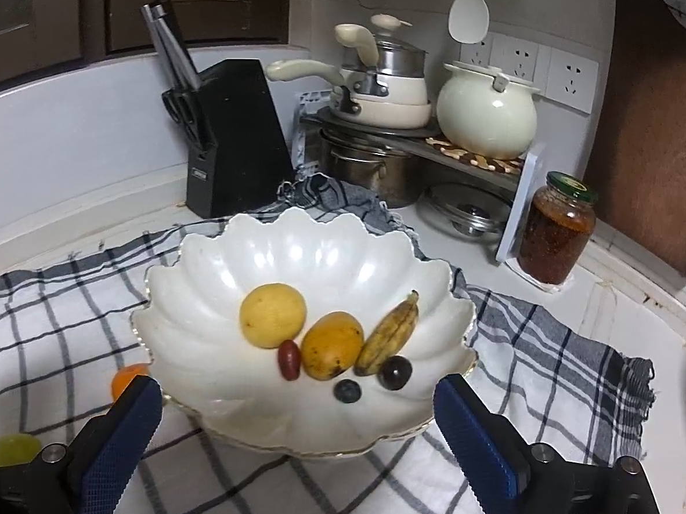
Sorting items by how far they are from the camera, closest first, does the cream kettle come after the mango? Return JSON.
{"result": "yes"}
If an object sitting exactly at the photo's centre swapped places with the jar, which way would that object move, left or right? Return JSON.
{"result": "right"}
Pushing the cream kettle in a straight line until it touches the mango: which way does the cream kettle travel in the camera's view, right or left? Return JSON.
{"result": "left"}
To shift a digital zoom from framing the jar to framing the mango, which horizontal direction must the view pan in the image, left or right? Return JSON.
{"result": "left"}
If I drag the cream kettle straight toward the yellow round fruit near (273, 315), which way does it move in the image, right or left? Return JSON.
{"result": "left"}
